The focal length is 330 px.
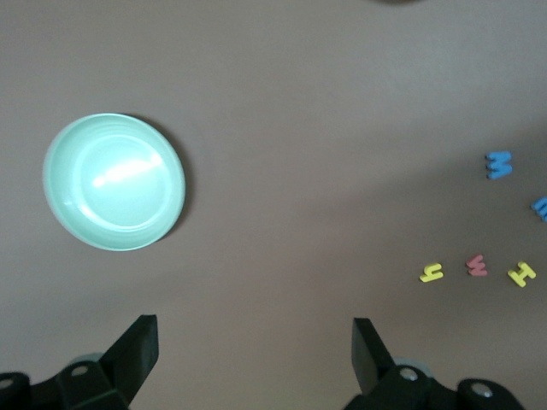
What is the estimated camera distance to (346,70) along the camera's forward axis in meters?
0.470

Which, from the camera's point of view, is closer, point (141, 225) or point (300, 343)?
point (141, 225)

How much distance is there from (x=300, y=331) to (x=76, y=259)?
38.0cm

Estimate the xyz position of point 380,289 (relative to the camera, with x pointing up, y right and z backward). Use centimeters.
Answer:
(-13.2, 16.9, -53.6)

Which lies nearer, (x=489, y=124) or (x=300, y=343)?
(x=489, y=124)

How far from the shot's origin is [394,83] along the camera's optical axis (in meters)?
0.474

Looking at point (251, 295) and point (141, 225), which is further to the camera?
point (251, 295)

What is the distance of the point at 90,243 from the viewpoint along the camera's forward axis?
0.490 m

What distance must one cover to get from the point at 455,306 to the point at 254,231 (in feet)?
1.158

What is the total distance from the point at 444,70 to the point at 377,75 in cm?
9.7

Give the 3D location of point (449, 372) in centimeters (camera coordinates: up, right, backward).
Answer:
(-28.3, 29.8, -56.5)

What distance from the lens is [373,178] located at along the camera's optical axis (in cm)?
50.0

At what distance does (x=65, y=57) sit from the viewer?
46.5 centimetres

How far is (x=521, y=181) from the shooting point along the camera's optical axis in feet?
1.650

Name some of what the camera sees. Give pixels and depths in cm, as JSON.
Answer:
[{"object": "green plate", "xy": [113, 182], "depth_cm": 49.4}]

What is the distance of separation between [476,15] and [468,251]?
1.131 feet

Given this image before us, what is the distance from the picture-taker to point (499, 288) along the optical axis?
1.760 feet

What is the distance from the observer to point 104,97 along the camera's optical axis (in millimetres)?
476
